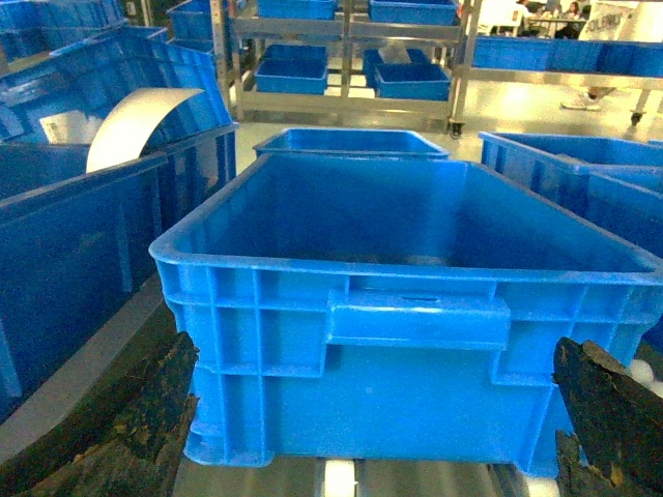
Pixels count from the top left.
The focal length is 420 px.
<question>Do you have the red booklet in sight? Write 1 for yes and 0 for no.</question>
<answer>0</answer>
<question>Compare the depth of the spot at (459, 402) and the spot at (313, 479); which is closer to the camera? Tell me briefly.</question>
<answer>The nearer one is the spot at (459, 402).</answer>
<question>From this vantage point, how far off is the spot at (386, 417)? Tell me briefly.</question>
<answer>The spot at (386, 417) sits about 11.0in away.</answer>
